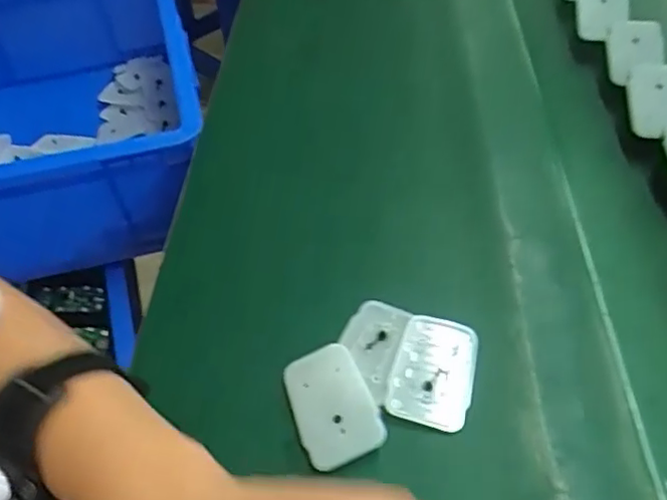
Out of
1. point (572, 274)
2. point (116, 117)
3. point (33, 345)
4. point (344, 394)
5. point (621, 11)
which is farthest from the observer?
point (116, 117)

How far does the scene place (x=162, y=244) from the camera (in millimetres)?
598

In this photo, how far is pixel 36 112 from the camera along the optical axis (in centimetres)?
74.9

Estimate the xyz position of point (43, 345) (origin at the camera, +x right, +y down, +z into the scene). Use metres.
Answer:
(-0.145, 0.048, 0.299)

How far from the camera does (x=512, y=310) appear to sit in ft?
1.236

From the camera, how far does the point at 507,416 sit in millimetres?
325

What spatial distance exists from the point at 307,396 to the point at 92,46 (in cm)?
59.1

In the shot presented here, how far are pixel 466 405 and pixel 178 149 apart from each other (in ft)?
1.055

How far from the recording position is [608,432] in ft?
1.020

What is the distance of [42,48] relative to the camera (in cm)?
72.6

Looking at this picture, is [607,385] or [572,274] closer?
[607,385]

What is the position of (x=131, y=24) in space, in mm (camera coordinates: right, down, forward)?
(-241, -269, 714)

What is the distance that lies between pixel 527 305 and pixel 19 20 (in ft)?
2.171

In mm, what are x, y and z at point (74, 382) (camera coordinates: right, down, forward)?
(-123, 63, 285)

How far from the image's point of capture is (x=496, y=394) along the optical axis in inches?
13.18

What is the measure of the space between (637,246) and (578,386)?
0.155 metres

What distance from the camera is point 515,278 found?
0.388m

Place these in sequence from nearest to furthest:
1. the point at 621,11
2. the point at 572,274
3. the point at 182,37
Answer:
the point at 572,274 → the point at 621,11 → the point at 182,37

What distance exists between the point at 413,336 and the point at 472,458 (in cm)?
8.0

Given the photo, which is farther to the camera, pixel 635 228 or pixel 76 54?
pixel 76 54

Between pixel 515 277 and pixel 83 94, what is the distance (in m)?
0.594

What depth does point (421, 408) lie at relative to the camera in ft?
1.108

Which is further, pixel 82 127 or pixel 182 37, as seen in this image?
pixel 82 127
